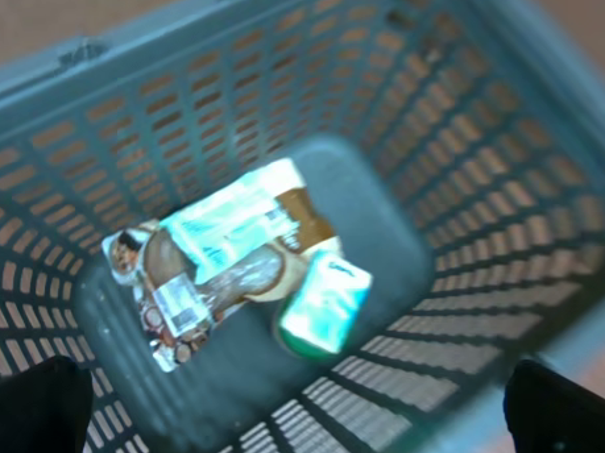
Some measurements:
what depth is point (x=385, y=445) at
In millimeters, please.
Somewhere near 228 millimeters.
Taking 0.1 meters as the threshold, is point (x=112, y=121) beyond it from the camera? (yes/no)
Yes
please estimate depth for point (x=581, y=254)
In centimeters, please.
Around 29.9 centimeters.
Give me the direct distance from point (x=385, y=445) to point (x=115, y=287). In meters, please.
Roughly 0.316 meters in a straight line.
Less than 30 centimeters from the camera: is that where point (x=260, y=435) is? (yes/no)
No
